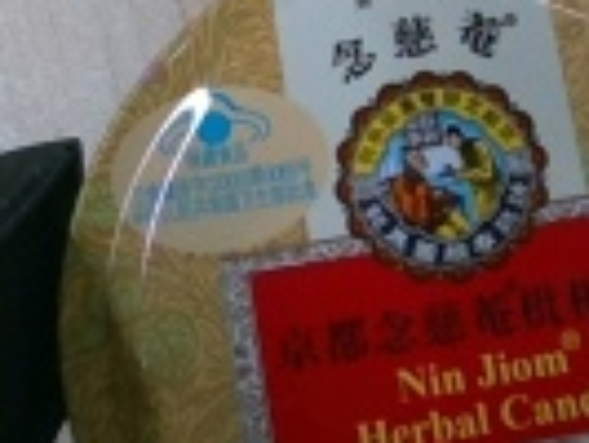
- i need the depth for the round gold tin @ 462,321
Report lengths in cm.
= 8.4
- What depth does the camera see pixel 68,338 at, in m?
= 0.077
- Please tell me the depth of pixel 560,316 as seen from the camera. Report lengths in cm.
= 8.3
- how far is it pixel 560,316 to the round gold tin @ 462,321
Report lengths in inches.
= 0.3
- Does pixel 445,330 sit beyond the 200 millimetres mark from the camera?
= Nope
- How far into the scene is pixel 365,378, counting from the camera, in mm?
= 84
